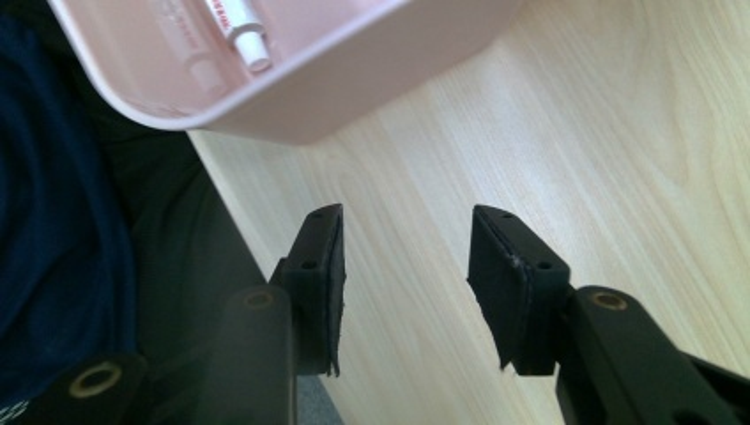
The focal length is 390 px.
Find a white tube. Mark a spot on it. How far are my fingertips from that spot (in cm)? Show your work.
Where the fingertips would meet: at (404, 234), depth ~ 11.2 cm
White tube: at (241, 30), depth ~ 20.7 cm
Forward = object depth - fingertip depth = 20.7 - 11.2 = 9.5 cm
Right of the fingertips ~ -8.1 cm
Down from the fingertips ~ -10.5 cm
Distance = sqrt(forward**2 + right**2 + down**2) = sqrt(9.5**2 + (-8.1)**2 + (-10.5)**2) = 16.3 cm
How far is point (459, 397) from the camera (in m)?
0.239
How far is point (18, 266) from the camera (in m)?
0.273
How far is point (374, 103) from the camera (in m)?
0.206
